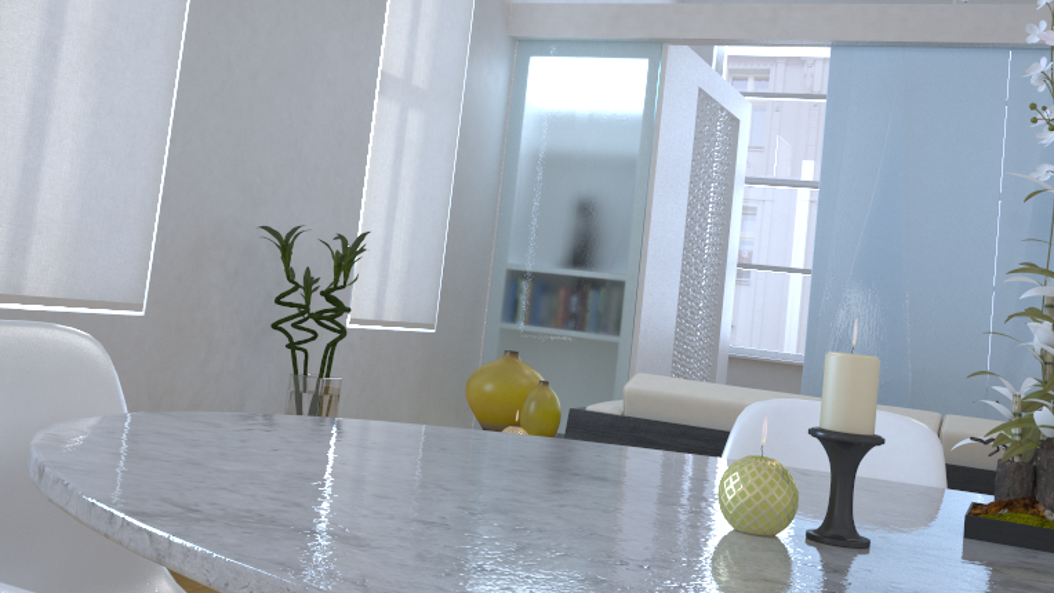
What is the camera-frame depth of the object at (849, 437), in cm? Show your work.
Opposite edges: (858, 356), (830, 545)
Actual size across the line of sight ≈ 15.2 cm
Size in the image = √((858 − 830)² + (545 − 356)²) = 191 px
Focal length ≈ 1220 px
Distance = focal length × actual size ÷ size in the image = 1220 × 15.2 ÷ 191 = 97.1 cm
